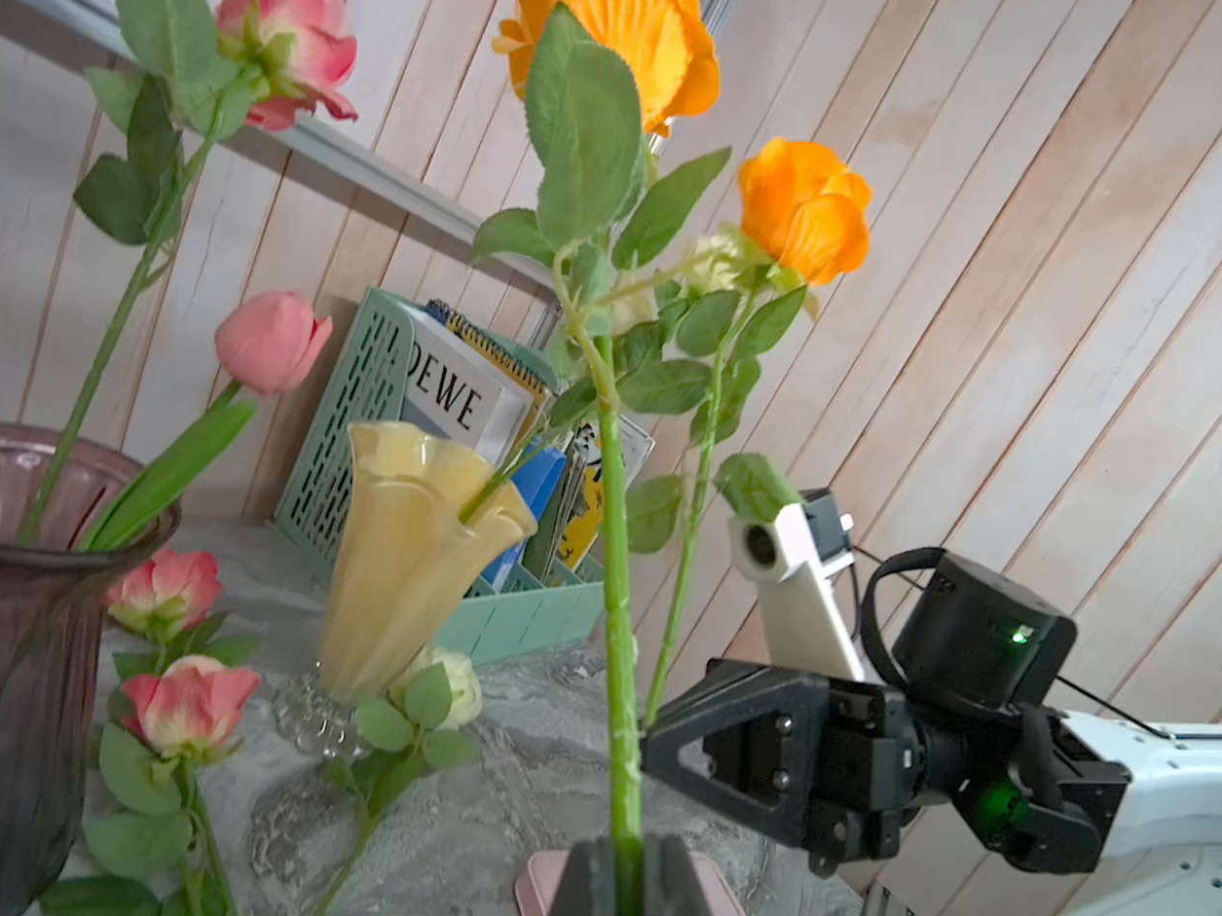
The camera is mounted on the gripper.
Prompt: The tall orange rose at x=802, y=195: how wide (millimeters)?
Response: 68 mm wide.

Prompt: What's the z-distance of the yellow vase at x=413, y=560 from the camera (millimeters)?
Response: Close to 447 mm.

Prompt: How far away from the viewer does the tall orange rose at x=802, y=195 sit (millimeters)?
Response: About 289 mm.

